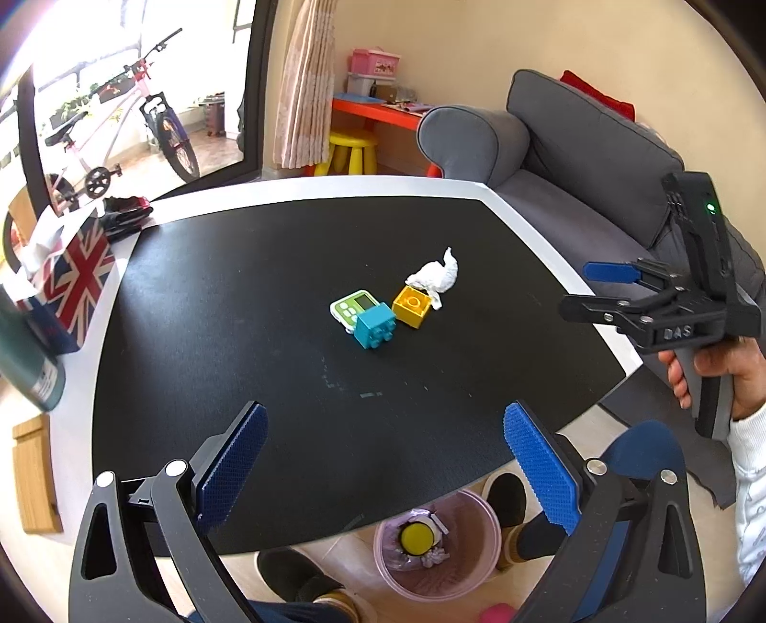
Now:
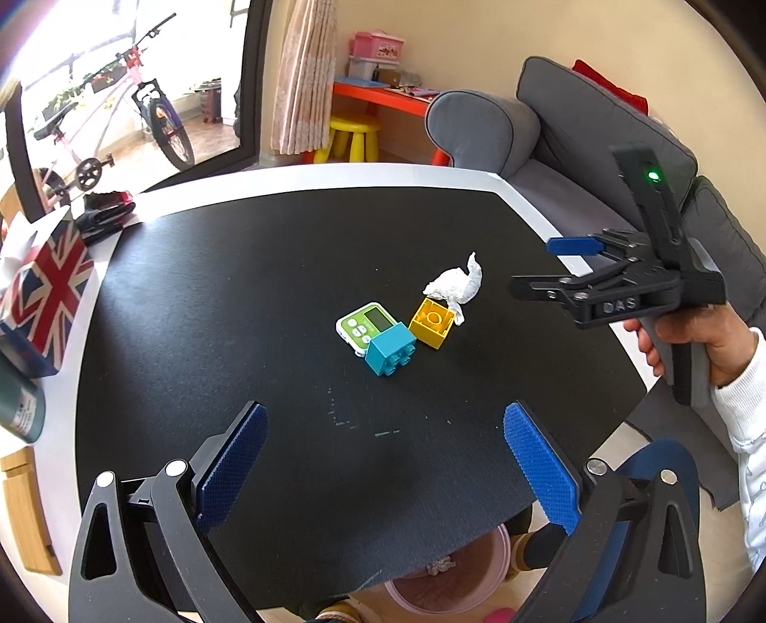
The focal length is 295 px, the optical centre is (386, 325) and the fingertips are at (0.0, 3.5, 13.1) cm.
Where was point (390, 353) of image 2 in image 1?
[374, 325]
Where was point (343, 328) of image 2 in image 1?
[336, 310]
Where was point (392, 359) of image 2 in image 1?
[375, 331]
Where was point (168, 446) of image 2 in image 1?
[181, 405]
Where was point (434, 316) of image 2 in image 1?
[413, 300]
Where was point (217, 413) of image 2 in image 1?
[227, 377]
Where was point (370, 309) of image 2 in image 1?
[359, 296]
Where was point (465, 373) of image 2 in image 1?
[441, 349]
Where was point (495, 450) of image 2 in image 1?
[471, 415]
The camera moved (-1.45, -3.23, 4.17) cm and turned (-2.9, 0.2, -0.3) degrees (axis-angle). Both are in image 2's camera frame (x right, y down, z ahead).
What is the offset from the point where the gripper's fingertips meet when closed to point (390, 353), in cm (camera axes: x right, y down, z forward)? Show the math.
Match in image 1: (374, 325)
Lens distortion: small
Corrected for the turn = (374, 325) rotated by (2.9, -0.2, 0.3) degrees = (373, 310)
Disparity in y = 310 − 353 = -43 px
Pixels from centre = 310 − 325 = -15 px
Depth = (focal length × move down − pixels from centre × move ahead) / disparity = (295 × (-3.23) − (-15) × 4.17) / (-43) = (-952.85 − (-62.55)) / (-43) = -890.3 / (-43) = 20.7 cm
Right of the camera = (x − centre x) × depth / focal length = (390 − 386) × 20.7 / 295 = 0.3 cm
Down from the camera = (y − centre y) × depth / focal length = (353 − 325) × 20.7 / 295 = 2.0 cm
Offset = (right, down, depth) − fingertips = (0.3, 2.0, 20.7) − (0.0, 3.5, 13.1) = (0.3, -1.5, 7.6) cm
Would closing now pinch that exact spot? no
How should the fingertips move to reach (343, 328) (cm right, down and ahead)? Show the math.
Match in image 1: (336, 310)
Lens distortion: small
Corrected for the turn = (336, 310) rotated by (2.9, -0.2, 0.3) degrees = (335, 295)
Disparity in y = 295 − 328 = -33 px
Pixels from centre = 295 − 325 = -30 px
Depth = (focal length × move down − pixels from centre × move ahead) / disparity = (295 × (-3.23) − (-30) × 4.17) / (-33) = (-952.85 − (-125.1)) / (-33) = -827.75 / (-33) = 25.1 cm
Right of the camera = (x − centre x) × depth / focal length = (343 − 386) × 25.1 / 295 = -3.7 cm
Down from the camera = (y − centre y) × depth / focal length = (328 − 325) × 25.1 / 295 = 0.3 cm
Offset = (right, down, depth) − fingertips = (-3.7, 0.3, 25.1) − (0.0, 3.5, 13.1) = (-3.7, -3.2, 12.0) cm
Would closing now pinch that exact spot? no
